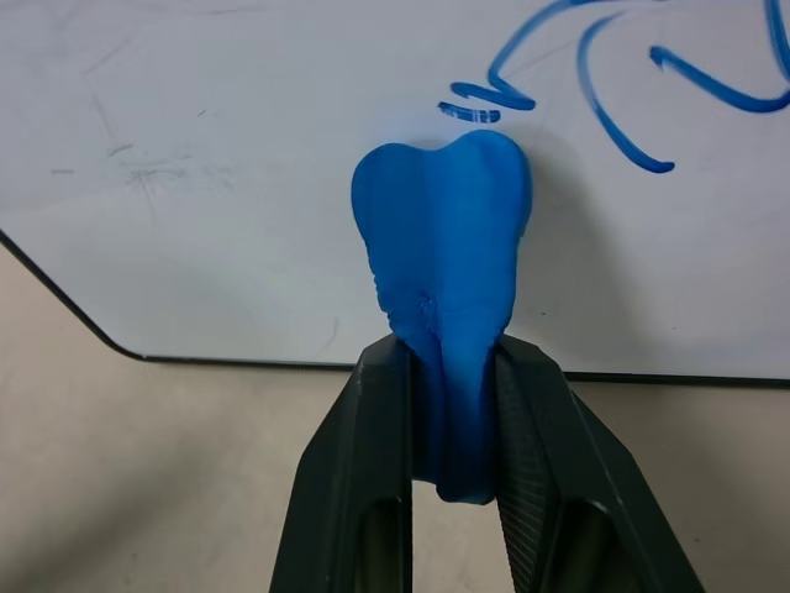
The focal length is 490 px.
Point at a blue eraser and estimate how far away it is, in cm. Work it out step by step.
Pixel: (442, 215)
Opposite edges: (441, 148), (441, 498)
Size in the image = 498 - 148 = 350 px
Physical size ≈ 6.1 cm
Depth = focal length · physical size / size in the image = 490 · 6.1 / 350 = 8.5 cm
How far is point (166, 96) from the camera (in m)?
0.103
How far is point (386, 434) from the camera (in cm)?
6.5
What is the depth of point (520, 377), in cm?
7.4
